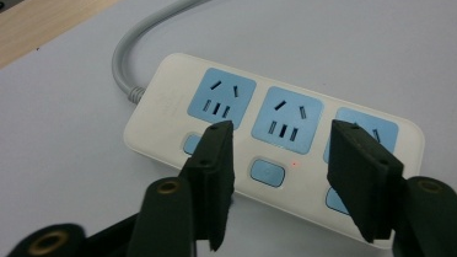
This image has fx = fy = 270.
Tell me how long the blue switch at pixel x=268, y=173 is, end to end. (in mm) Best guess, 18 mm.
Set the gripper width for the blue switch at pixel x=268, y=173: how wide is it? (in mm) Maybe 11 mm.
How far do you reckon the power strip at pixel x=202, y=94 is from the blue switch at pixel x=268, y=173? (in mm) I get 64 mm.
